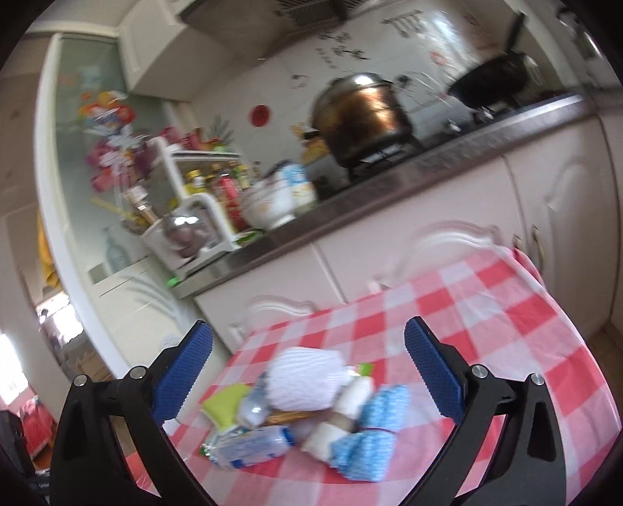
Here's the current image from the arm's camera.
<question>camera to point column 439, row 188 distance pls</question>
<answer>13.9in.</answer>
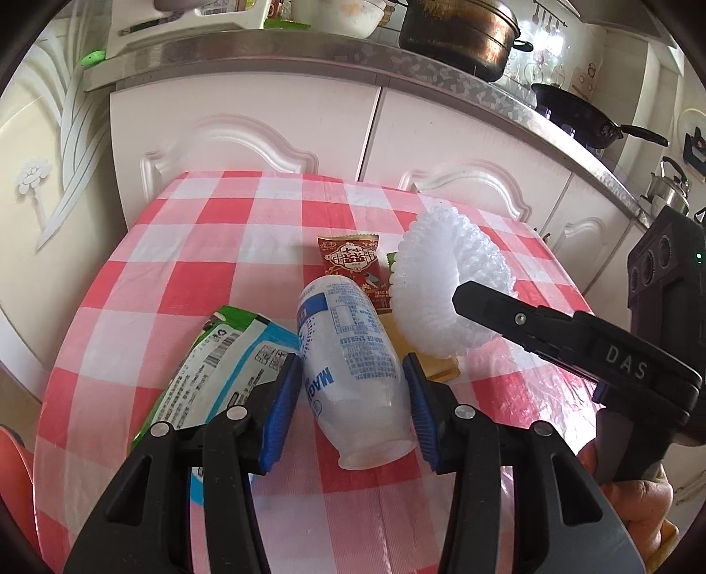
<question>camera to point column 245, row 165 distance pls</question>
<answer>12.7in.</answer>
